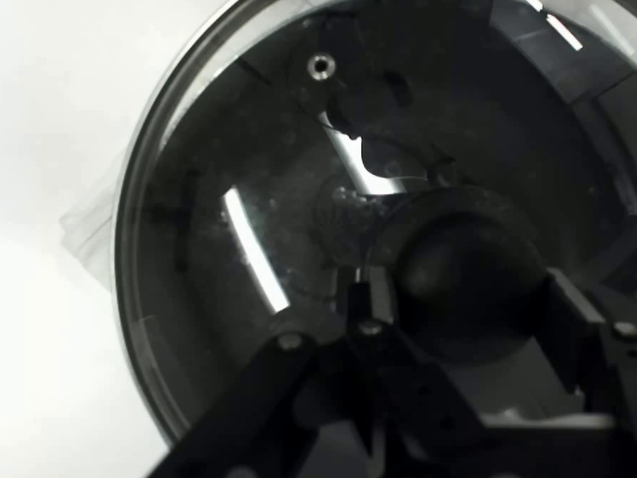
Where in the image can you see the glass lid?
(252, 141)

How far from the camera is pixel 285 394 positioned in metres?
0.102

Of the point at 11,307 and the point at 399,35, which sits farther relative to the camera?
the point at 11,307

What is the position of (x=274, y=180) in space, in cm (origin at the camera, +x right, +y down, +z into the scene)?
(-1.7, -2.3, 20.4)

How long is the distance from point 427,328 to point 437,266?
19mm

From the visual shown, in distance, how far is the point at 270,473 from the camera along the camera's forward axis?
96 millimetres

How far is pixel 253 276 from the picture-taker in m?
0.206

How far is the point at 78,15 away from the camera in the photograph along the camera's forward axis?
324mm

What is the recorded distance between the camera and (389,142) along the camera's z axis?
0.200 meters

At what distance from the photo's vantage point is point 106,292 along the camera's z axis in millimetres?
330

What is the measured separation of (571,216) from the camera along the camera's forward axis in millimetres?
198

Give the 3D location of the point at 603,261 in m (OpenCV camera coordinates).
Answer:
(0.113, 0.009, 0.198)

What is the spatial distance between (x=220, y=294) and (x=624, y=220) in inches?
6.41

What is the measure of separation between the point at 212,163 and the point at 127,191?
0.035 m

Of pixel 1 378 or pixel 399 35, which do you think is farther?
pixel 1 378

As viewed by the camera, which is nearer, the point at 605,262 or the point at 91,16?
the point at 605,262

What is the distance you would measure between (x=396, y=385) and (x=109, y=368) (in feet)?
0.914

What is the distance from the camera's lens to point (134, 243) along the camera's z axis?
0.212 metres
